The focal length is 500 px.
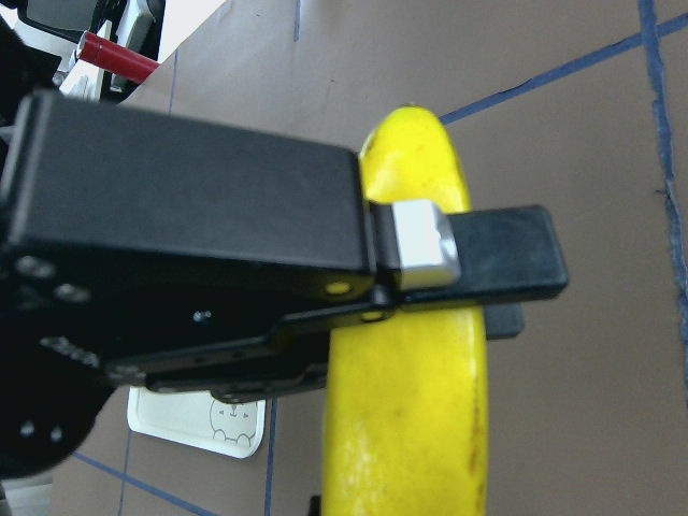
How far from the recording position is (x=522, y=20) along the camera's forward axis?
404 mm

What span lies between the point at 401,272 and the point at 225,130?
46 mm

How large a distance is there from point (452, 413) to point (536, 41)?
368 mm

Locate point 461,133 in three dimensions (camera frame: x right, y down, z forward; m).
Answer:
(0.100, -0.106, 0.429)

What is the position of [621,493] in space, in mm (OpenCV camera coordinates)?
(164, 141, 294)

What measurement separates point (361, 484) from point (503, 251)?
62 mm

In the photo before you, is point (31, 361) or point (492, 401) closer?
point (31, 361)

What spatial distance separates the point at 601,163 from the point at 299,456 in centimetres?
38.5

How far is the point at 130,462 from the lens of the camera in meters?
0.80

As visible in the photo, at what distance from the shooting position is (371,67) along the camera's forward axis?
0.53 metres

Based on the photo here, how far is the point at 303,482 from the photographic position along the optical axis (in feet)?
1.62

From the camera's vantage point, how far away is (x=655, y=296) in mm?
300

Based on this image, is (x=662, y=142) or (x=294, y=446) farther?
(x=294, y=446)

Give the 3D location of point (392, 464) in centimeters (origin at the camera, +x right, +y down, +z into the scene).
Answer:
(1.1, 4.7, 11.2)

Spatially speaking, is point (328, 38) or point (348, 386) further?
point (328, 38)

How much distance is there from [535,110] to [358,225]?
0.33 metres

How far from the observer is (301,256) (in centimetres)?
9.2

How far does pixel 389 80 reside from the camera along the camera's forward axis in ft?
1.67

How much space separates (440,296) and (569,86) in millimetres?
319

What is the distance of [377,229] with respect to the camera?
0.355 ft

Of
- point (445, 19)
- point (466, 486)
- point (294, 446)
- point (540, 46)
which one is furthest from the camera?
point (294, 446)

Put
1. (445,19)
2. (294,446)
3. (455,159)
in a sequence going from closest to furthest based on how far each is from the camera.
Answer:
(455,159), (445,19), (294,446)

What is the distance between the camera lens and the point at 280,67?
0.68m
